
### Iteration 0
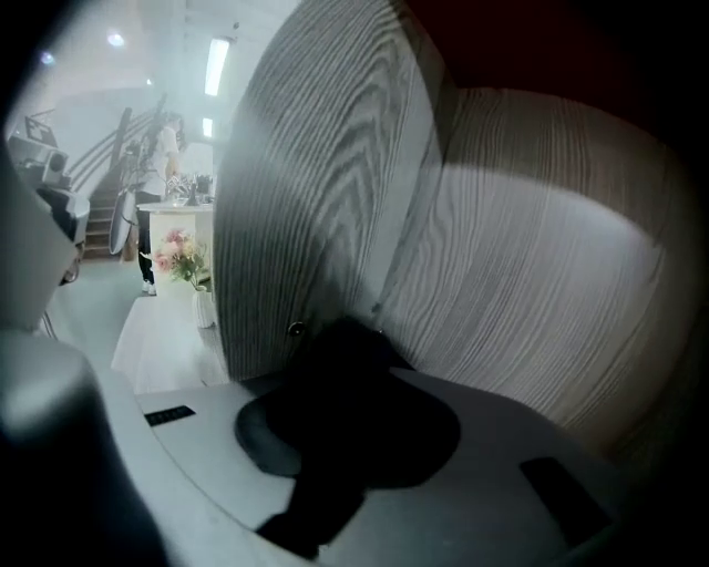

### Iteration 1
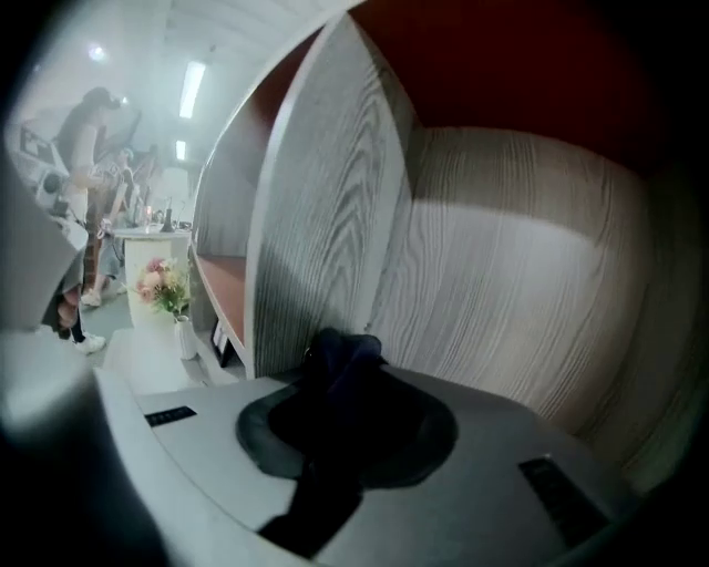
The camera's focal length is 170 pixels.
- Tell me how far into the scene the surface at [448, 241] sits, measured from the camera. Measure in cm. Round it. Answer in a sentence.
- The surface at [448, 241] appears at a camera distance of 13 cm.
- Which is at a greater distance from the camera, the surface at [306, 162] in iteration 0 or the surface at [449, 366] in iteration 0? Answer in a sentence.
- As for the surface at [306, 162] in iteration 0 and the surface at [449, 366] in iteration 0, the farther away is the surface at [449, 366] in iteration 0.
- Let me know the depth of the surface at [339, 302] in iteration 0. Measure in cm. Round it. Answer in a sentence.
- Relative to the camera, the surface at [339, 302] in iteration 0 sits at a depth of 9 cm.
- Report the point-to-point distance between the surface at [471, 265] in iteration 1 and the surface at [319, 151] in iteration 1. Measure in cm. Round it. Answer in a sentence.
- Taking depth into account, the surface at [471, 265] in iteration 1 and the surface at [319, 151] in iteration 1 are 14 cm apart.
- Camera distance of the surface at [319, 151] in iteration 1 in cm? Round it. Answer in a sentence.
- The surface at [319, 151] in iteration 1 has a depth from the camera of 6 cm.
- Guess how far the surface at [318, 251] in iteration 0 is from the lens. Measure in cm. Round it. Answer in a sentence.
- The z-distance from the camera to the surface at [318, 251] in iteration 0 is 7 cm.
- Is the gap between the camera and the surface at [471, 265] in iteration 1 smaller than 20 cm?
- Yes
